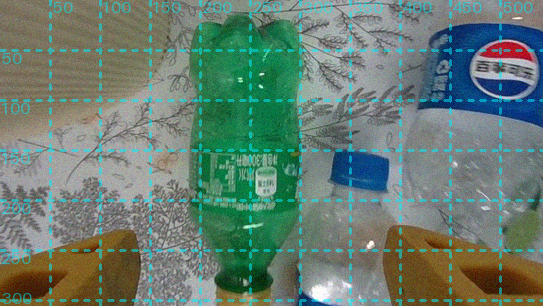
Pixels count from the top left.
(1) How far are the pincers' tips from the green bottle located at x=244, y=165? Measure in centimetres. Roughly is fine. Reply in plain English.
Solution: Roughly 9 centimetres.
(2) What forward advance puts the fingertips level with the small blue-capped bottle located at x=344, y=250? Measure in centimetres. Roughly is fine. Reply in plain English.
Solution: The small blue-capped bottle located at x=344, y=250 is 7 centimetres ahead.
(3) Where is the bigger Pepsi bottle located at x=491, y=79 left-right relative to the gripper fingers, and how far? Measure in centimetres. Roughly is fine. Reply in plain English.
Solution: That's 10 centimetres right.
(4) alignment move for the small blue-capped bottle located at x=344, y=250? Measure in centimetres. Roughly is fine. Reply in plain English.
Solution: Roughly 4 centimetres right and 7 centimetres down.
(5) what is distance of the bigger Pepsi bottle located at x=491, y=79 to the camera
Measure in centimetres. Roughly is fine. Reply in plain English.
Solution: Roughly 16 centimetres from the viewpoint.
